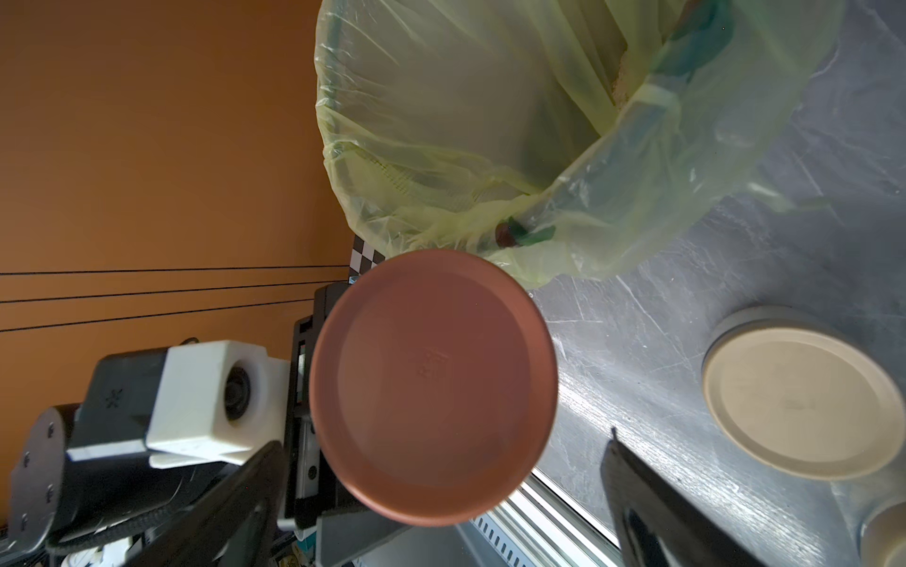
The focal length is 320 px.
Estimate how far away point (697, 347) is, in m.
0.305
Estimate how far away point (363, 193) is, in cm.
21.0
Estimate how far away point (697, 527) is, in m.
0.063
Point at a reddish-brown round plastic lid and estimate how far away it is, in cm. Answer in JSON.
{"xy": [435, 361], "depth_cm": 9.4}
